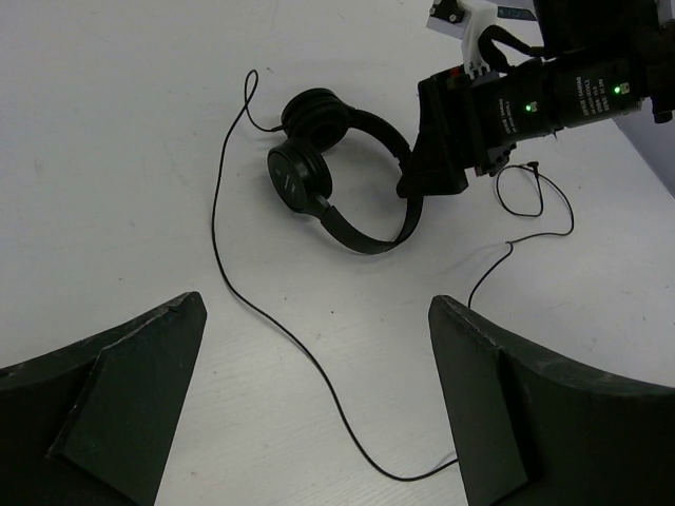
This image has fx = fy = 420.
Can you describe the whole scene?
A pair of black over-ear headphones lies on a white surface, with a thin black cable trailing around it. A black robotic gripper with small green lights reaches in from the upper right and is at the headband. Two dark gripper fingers fill the lower left and lower right corners.

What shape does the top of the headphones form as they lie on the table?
A curved arc

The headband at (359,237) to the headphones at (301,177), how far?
around 0.08 m

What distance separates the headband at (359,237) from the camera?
around 0.39 m

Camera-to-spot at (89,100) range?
around 0.40 m

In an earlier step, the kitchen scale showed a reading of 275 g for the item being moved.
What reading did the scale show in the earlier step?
275 g

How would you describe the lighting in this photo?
The lighting is fairly dim and even, with only soft shadows on the surface.

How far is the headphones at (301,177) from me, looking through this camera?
around 0.37 m

